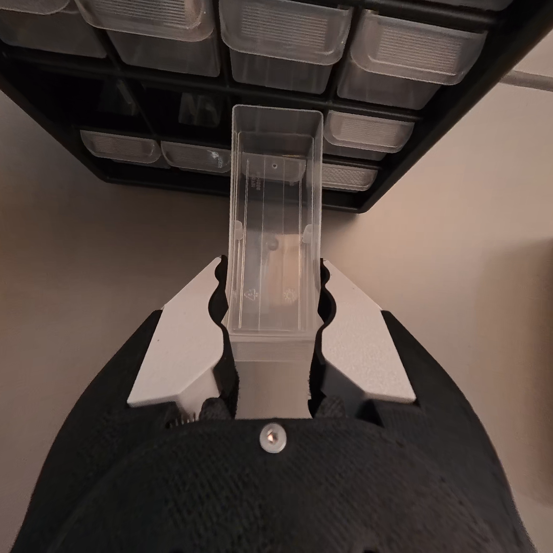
The estimated depth of the point at x=522, y=25 from the camera is 8.6 cm.
The point at x=134, y=403 sits 6.1 cm from the camera.
Measured from the camera, the point at x=428, y=335 is 23.0 cm away.
From where the picture was taken, the point at x=116, y=55 is about 12.3 cm away.
